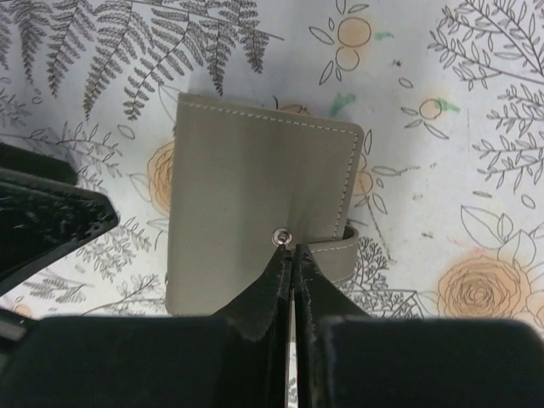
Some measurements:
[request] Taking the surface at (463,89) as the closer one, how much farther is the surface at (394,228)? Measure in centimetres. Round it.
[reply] ~2 cm.
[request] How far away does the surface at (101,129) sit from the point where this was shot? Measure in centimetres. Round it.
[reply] ~18 cm.
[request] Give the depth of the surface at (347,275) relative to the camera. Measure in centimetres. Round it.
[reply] ~16 cm.
